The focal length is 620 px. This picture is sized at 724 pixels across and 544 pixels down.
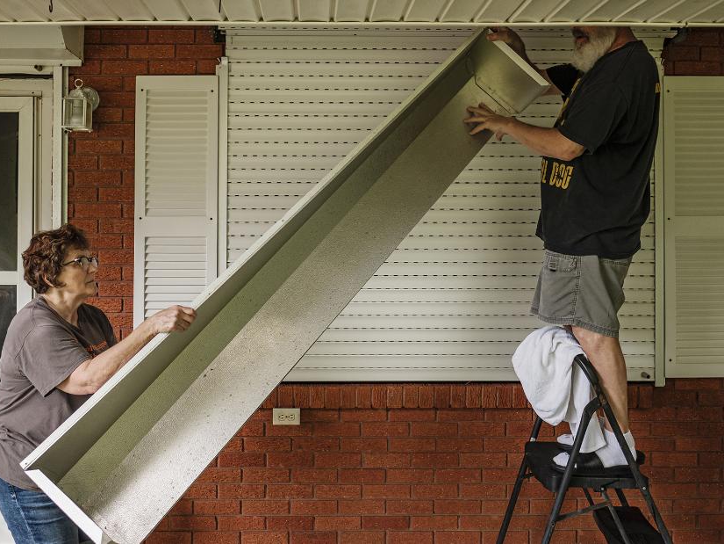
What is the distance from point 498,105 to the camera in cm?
270

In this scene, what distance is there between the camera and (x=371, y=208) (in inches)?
95.3

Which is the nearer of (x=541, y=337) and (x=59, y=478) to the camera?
(x=59, y=478)

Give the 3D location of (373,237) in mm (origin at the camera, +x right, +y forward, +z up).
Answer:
(41, 2369, 130)

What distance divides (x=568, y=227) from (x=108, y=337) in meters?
1.95

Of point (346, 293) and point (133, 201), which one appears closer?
point (346, 293)

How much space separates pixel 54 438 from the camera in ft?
5.59

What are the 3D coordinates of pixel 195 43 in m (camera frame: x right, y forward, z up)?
(-0.88, 3.24, 1.20)

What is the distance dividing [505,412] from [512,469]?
1.00 ft

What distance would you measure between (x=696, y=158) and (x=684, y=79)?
42 cm

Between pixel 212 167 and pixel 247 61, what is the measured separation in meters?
0.58

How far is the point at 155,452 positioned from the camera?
1947 mm

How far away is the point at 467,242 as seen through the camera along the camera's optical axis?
333 centimetres

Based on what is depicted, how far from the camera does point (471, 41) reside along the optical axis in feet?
8.71

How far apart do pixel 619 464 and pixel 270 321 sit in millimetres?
1453

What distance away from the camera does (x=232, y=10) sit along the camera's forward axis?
2406mm

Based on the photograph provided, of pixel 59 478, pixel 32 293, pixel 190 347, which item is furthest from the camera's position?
pixel 32 293

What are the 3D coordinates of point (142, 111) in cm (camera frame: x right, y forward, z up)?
(-115, 321, 84)

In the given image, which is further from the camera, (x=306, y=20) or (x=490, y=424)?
(x=490, y=424)

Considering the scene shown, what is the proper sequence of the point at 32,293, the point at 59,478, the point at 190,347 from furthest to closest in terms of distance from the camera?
1. the point at 32,293
2. the point at 190,347
3. the point at 59,478

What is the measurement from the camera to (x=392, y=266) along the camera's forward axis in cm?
330

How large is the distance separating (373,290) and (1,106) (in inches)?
87.5

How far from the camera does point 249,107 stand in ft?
10.6
